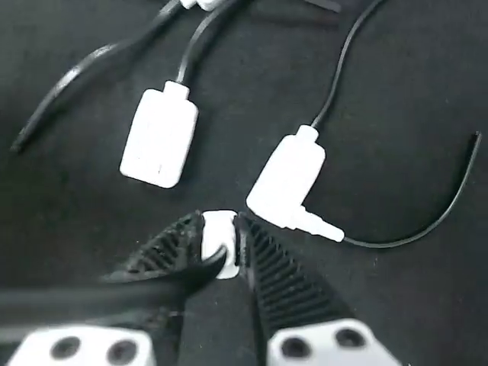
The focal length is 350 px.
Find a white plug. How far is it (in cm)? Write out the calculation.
Position in the image: (160, 137)
Endpoints: (146, 181), (176, 83)
Size in pixels = √((176 - 146)² + (181 - 83)²) = 102 px
Actual size ≈ 5.6 cm
Distance = focal length · actual size / size in pixels = 350 · 5.6 / 102 = 19.2 cm
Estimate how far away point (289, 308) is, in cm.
8.7
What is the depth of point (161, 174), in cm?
18.5
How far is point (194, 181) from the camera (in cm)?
20.9
